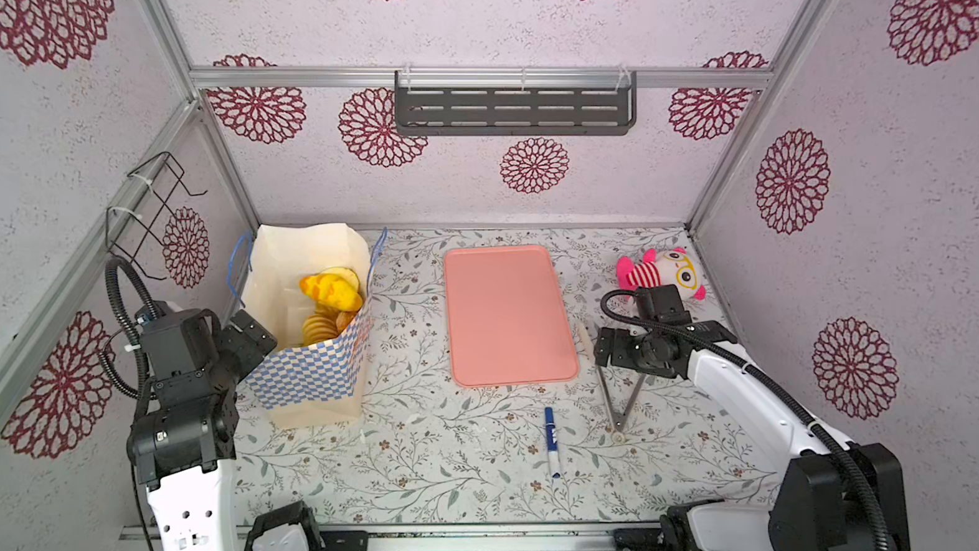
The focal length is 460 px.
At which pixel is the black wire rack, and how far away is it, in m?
(159, 181), 0.829 m
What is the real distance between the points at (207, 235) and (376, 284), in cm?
39.7
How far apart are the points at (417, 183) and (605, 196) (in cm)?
49.7
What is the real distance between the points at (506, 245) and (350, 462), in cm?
63.7
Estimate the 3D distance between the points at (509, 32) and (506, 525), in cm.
90.1
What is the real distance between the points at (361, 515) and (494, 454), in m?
0.26
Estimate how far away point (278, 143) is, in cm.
108.5
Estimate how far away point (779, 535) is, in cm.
46.0
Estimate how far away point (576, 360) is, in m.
0.98
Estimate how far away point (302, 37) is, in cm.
89.9
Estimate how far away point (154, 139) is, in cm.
86.9
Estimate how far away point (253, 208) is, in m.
1.22
